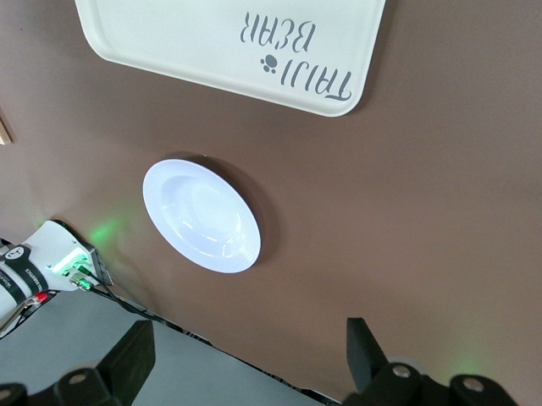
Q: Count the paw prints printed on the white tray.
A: One paw print.
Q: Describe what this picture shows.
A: A white oval dish and part of a white tray with lettering sit on a brown surface, with black gripper fingers at the bottom edge and part of a white robotic device with green lights at the left.
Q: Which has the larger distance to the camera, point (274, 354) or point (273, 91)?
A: Point (274, 354).
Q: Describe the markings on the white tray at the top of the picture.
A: It has dark grey decorative lettering, seen upside down, with a small paw print beside it.
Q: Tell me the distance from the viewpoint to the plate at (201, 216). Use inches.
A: 21.7 inches.
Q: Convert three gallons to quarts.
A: Three gallons is 12 quarts.
